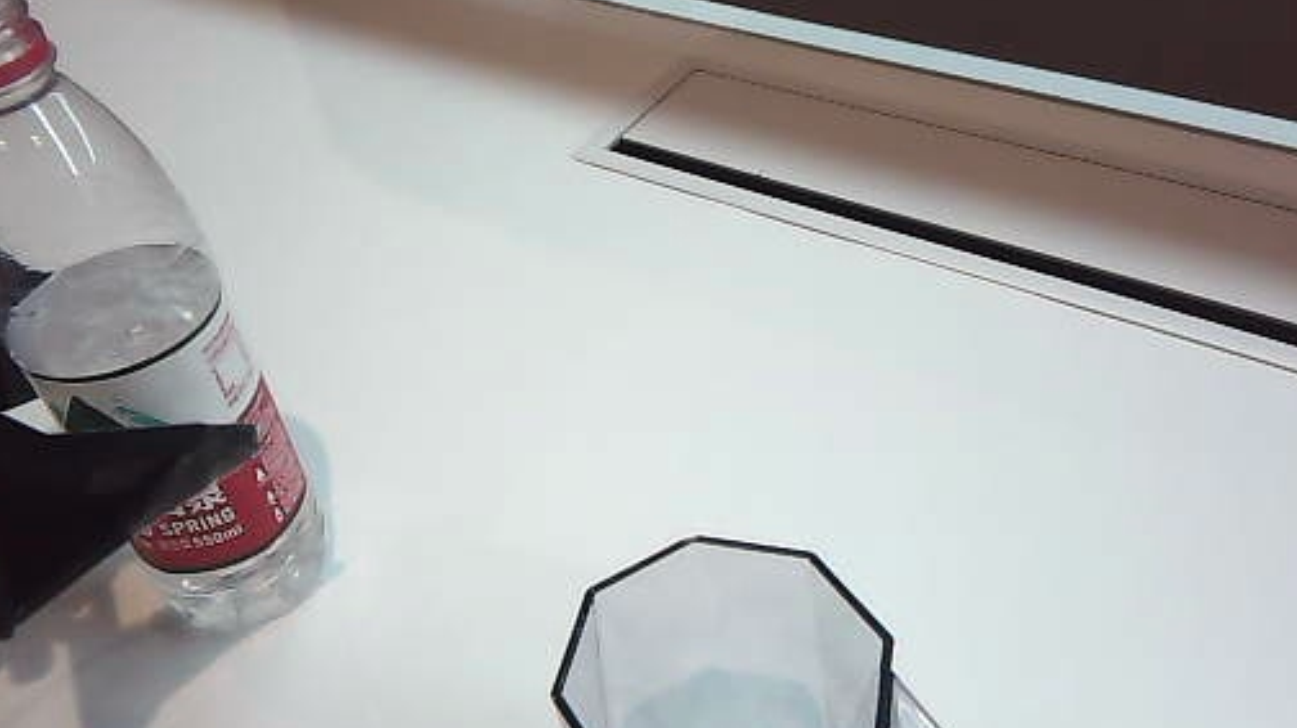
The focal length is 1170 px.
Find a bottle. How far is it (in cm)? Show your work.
Pixel: (75, 232)
Opposite edges: (8, 351), (206, 252)
Apparent size = √((206 - 8)² + (351 - 252)²) = 221 px
True size ≈ 6.2 cm
Depth = focal length · true size / apparent size = 1170 · 6.2 / 221 = 32.8 cm
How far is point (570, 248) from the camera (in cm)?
57.9
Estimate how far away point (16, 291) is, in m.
0.327
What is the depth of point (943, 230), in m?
0.560
